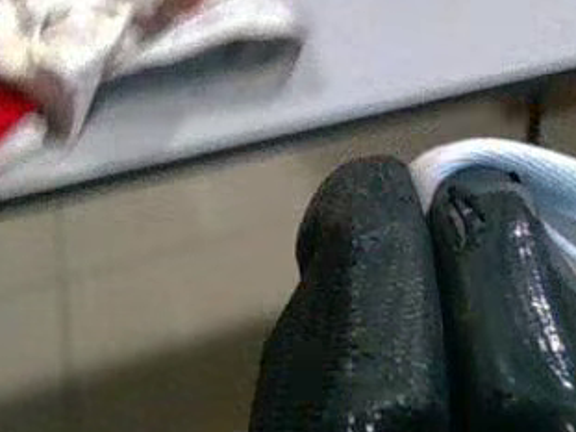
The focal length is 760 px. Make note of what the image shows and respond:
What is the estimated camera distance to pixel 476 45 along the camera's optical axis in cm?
55.1

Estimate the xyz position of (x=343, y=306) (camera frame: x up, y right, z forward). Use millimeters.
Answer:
(-7, 5, 64)

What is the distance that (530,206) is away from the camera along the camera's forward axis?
0.258 ft

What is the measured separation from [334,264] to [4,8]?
19.20 inches

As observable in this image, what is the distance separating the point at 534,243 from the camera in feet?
0.237

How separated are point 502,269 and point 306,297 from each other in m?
0.018

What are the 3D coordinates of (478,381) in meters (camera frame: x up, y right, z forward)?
(-0.013, 0.015, 0.061)

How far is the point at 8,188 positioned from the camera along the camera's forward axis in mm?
460

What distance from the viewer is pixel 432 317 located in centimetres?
6.5

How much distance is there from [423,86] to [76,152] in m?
0.228

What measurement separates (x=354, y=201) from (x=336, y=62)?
48.0 cm

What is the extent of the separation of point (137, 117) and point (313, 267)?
1.459ft

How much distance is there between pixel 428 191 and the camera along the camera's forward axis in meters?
0.084

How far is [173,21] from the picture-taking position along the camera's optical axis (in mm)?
525

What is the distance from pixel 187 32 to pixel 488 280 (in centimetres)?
46.2

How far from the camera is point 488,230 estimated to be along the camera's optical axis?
0.241ft

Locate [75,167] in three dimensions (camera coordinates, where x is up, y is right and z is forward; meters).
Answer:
(0.030, -0.126, 0.468)

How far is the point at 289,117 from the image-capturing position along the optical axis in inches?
19.19
